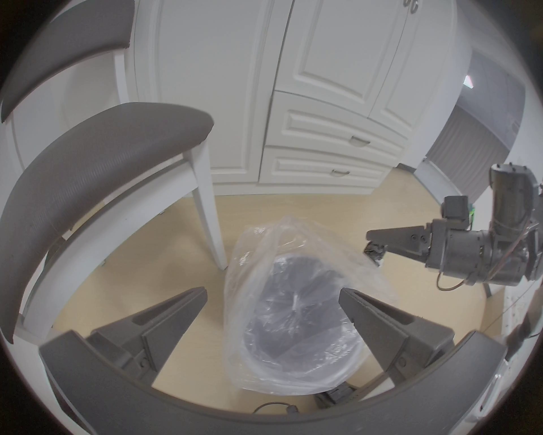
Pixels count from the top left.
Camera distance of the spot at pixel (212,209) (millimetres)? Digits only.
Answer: 236
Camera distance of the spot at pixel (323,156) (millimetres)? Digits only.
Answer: 572
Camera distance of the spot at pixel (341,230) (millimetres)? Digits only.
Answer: 647
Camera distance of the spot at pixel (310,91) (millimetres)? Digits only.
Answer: 358
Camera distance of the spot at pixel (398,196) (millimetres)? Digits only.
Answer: 1011
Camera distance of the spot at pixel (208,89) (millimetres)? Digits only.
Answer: 305
